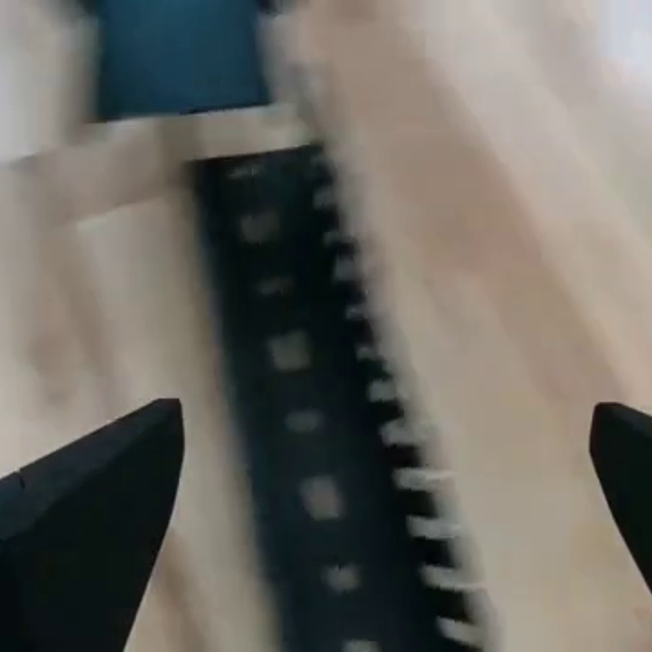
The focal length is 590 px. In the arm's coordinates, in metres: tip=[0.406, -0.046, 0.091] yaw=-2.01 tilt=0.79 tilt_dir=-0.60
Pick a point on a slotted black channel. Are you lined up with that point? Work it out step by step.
Slotted black channel: pixel (352, 527)
Going straight down, the gripper lands at: (333, 501)
Gap right in the image ≈ 0.006 m
Gap up in the image ≈ -0.008 m
Image right, in the arm's axes = (cos(yaw), sin(yaw)) = (cos(-2.01), sin(-2.01)) = (-0.425, -0.905)
Image up, in the arm's axes = (-sin(yaw), cos(yaw)) = (0.905, -0.425)
Move = gap right · image right + gap up · image up = 0.006 · (-0.425, -0.905) + (-0.008) · (0.905, -0.425) = (-0.010, -0.002) m
Target = tip + move = (0.406, -0.046) + (-0.010, -0.002) = (0.396, -0.048) m
Length of the move = √((-0.010)² + (-0.002)²) = 0.010 m
Lined up (within 0.02 m)? 0.010 < 0.02, so yes
